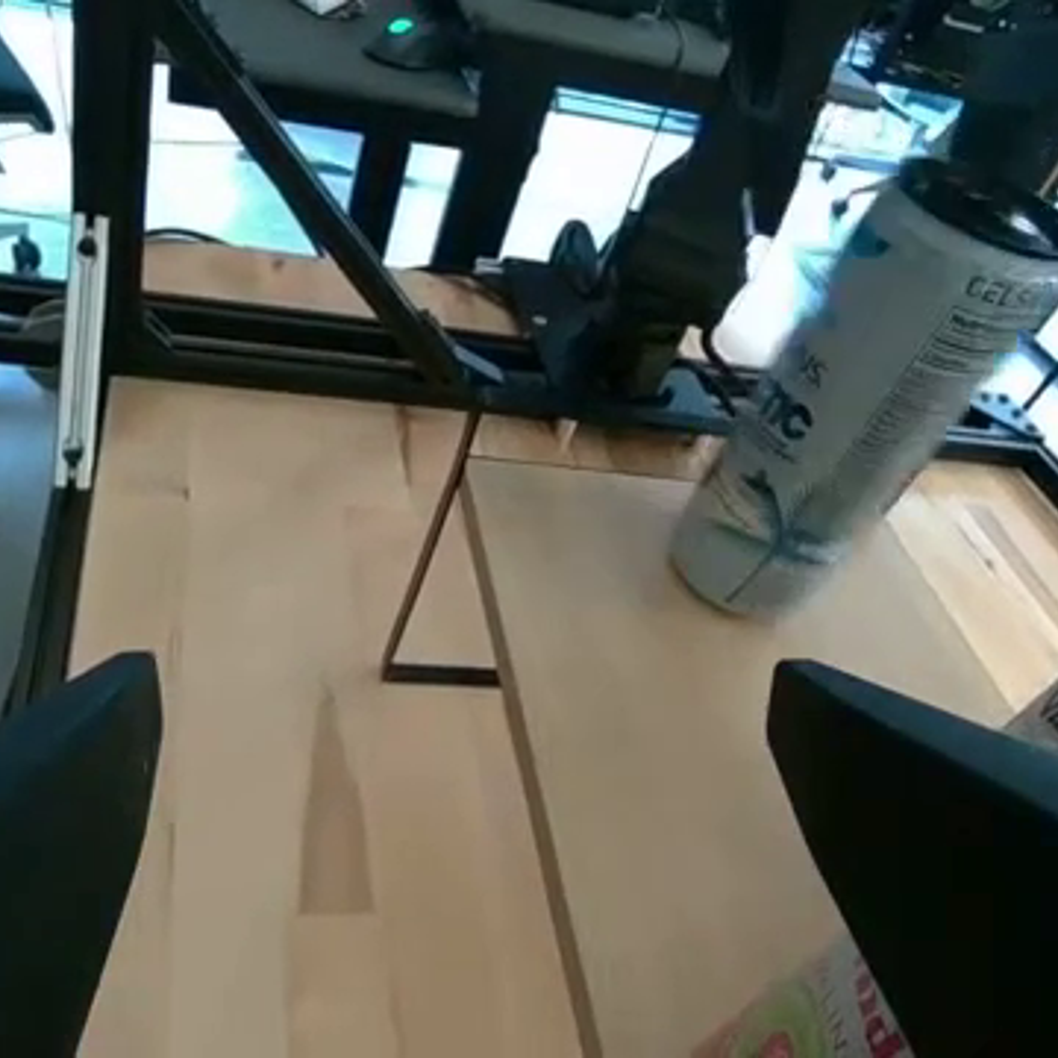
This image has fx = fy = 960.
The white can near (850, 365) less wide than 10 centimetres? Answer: Yes.
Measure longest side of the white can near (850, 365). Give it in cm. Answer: 16.0 centimetres or so.
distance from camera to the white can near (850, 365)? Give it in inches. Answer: Close to 11.6 inches.
